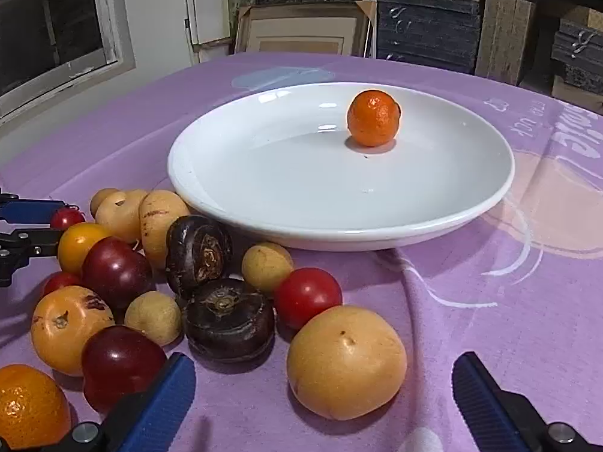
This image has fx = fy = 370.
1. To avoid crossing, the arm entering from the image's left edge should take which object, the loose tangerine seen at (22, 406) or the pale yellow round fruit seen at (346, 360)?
The loose tangerine
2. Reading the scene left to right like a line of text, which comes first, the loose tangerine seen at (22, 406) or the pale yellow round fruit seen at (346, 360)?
The loose tangerine
